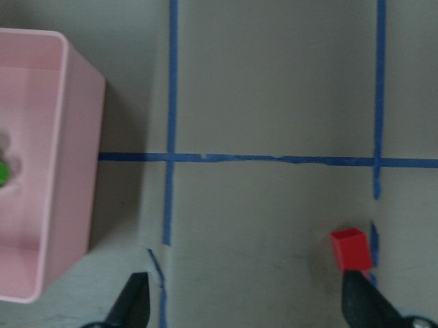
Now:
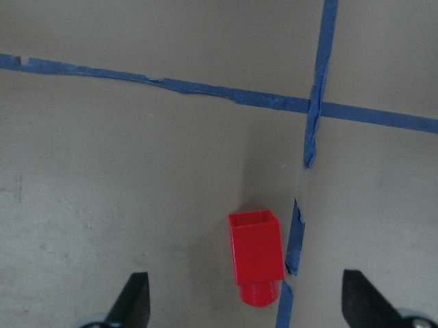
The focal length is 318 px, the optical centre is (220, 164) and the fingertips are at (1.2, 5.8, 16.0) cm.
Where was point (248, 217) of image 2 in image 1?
[343, 233]
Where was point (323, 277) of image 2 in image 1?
[395, 267]
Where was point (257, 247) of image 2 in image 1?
[354, 250]
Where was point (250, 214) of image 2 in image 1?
[344, 231]
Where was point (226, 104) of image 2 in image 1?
[321, 167]
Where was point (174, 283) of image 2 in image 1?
[300, 278]
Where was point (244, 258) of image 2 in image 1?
[347, 258]
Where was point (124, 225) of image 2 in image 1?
[266, 244]
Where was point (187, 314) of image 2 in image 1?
[310, 297]
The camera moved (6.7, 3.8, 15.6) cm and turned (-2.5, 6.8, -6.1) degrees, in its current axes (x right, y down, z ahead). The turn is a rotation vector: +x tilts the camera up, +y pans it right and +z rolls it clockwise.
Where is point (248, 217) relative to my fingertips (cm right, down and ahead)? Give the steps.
Same point in image 1: (343, 233)
Lens distortion: small
Without the rotation = (343, 233) rotated by (2.5, -6.8, 6.1) degrees = (294, 227)
Shift in x = 294 − 248 = 46 px
Pixels from centre = 294 − 220 = 74 px
Depth = (focal length × move right − pixels from centre × move ahead) / shift = (318 × 6.7 − 74 × 15.6) / 46 = (2130.6 − 1154.4) / 46 = 976.2 / 46 = 21.2 cm
Right of the camera = (x − centre x) × depth / focal length = (248 − 220) × 21.2 / 318 = 1.9 cm
Down from the camera = (y − centre y) × depth / focal length = (217 − 164) × 21.2 / 318 = 3.5 cm
From the fingertips = (right, down, depth) − fingertips = (1.9, 3.5, 21.2) − (1.2, 5.8, 16.0) = (0.7, -2.3, 5.2) cm
Between the fingers? no
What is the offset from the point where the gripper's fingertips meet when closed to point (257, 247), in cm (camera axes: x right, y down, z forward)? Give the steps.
Same point in image 1: (354, 250)
Lens distortion: small
Without the rotation = (354, 250) rotated by (2.5, -6.8, 6.1) degrees = (302, 243)
Shift in x = 302 − 257 = 45 px
Pixels from centre = 302 − 220 = 82 px
Depth = (focal length × move right − pixels from centre × move ahead) / shift = (318 × 6.7 − 82 × 15.6) / 45 = (2130.6 − 1279.2) / 45 = 851.4 / 45 = 18.9 cm
Right of the camera = (x − centre x) × depth / focal length = (257 − 220) × 18.9 / 318 = 2.2 cm
Down from the camera = (y − centre y) × depth / focal length = (247 − 164) × 18.9 / 318 = 4.9 cm
From the fingertips = (right, down, depth) − fingertips = (2.2, 4.9, 18.9) − (1.2, 5.8, 16.0) = (1.0, -0.9, 2.9) cm
Between the fingers? no
